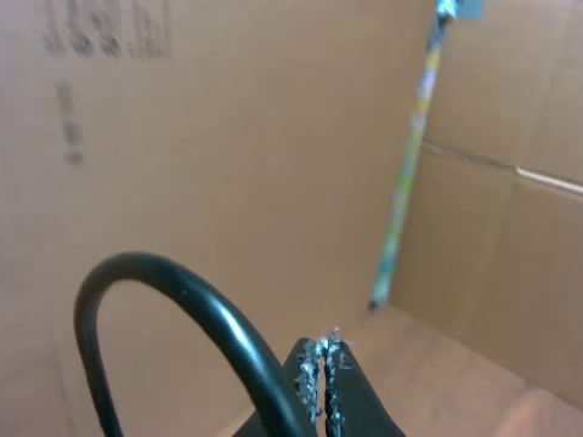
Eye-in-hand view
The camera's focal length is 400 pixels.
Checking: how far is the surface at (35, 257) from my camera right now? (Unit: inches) Approximately 16 inches.
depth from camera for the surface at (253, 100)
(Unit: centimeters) Approximately 51 centimeters.
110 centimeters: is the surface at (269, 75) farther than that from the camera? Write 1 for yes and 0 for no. 0
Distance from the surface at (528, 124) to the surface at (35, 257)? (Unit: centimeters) Approximately 80 centimeters.
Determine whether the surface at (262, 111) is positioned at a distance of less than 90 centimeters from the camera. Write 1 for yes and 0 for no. 1
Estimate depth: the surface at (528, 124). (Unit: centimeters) Approximately 71 centimeters.
